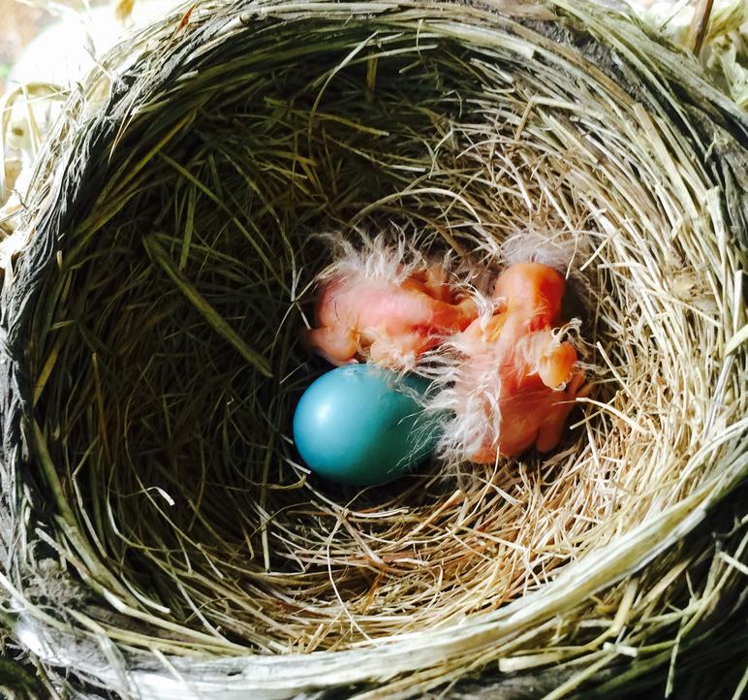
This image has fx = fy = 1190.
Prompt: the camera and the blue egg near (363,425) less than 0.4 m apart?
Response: Yes.

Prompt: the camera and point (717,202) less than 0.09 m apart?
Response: No.

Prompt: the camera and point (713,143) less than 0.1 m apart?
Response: No.

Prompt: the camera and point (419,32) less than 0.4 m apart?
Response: Yes.

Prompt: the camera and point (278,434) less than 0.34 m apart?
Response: Yes.

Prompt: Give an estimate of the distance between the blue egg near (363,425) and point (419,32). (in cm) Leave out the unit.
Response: 7.1

